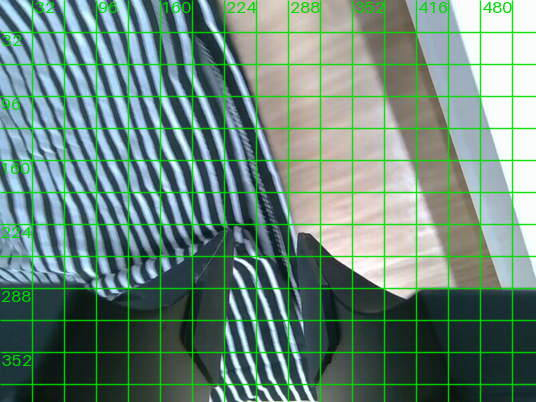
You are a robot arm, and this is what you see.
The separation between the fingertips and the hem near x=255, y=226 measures 4.4 cm.
